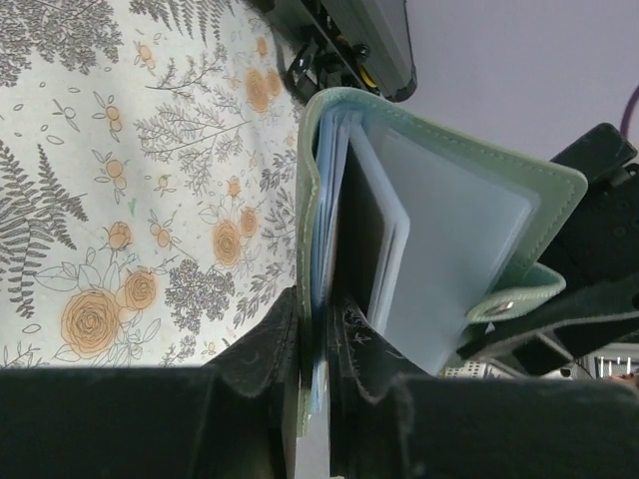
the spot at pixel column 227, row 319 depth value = 14.9 inches
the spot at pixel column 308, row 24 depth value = 18.5 inches
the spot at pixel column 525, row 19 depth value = 26.0 inches
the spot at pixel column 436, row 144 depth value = 5.2 inches
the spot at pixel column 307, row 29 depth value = 18.8 inches
